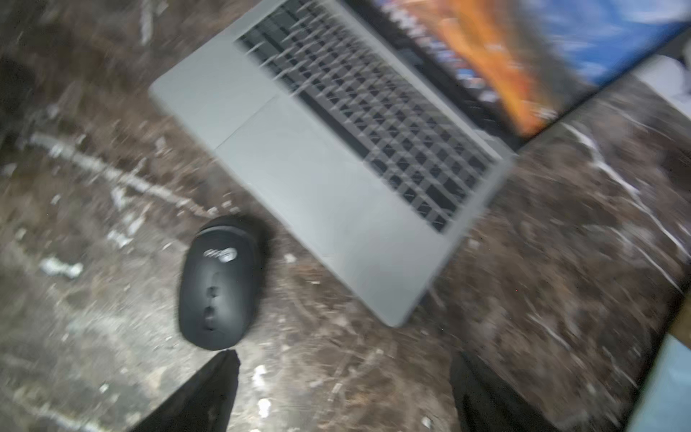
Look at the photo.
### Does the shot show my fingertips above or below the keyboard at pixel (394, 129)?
below

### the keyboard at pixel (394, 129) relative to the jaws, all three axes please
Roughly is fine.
right by 5 cm, up by 5 cm and forward by 21 cm

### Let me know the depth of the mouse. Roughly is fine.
19 cm

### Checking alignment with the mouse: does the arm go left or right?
left

